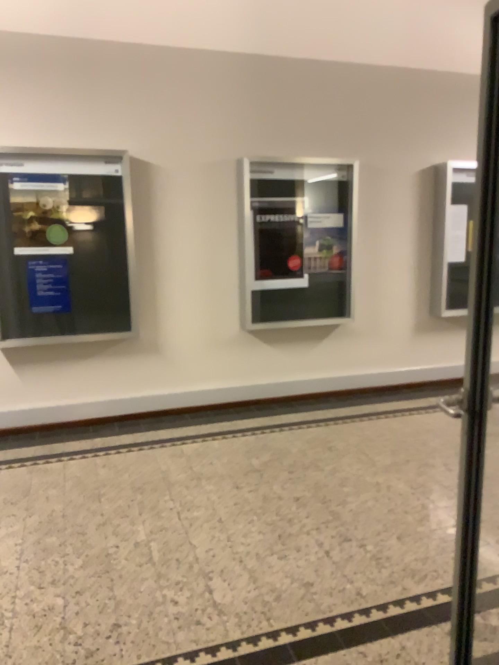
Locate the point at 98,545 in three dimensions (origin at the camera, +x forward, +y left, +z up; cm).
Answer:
(270, 75, -110)

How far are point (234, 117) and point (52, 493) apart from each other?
3288 mm

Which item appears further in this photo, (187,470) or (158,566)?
(187,470)

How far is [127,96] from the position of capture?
433 cm

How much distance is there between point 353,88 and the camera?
4.95 meters

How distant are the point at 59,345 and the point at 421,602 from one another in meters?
3.27

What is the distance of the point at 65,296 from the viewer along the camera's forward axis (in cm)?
431

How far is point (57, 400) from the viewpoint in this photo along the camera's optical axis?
173 inches

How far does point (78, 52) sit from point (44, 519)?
134 inches

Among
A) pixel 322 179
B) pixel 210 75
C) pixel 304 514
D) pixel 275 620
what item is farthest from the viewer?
pixel 322 179

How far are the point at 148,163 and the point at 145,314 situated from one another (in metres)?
1.25

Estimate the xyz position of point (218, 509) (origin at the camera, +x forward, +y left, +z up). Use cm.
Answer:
(308, 17, -105)

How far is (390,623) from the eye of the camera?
2.15 m

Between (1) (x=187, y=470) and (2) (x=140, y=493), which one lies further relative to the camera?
(1) (x=187, y=470)

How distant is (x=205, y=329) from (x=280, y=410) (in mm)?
983

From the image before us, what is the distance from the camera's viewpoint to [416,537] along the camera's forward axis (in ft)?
9.00

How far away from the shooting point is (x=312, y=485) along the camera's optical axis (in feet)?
11.0

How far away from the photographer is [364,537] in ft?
9.03

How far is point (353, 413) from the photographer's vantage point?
4.70m

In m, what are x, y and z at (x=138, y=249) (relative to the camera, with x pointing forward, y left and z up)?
(4.53, 0.92, 0.63)

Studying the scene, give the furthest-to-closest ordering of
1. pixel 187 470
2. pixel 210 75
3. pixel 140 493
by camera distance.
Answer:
pixel 210 75, pixel 187 470, pixel 140 493

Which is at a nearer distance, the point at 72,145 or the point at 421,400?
the point at 72,145

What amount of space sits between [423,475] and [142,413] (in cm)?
239
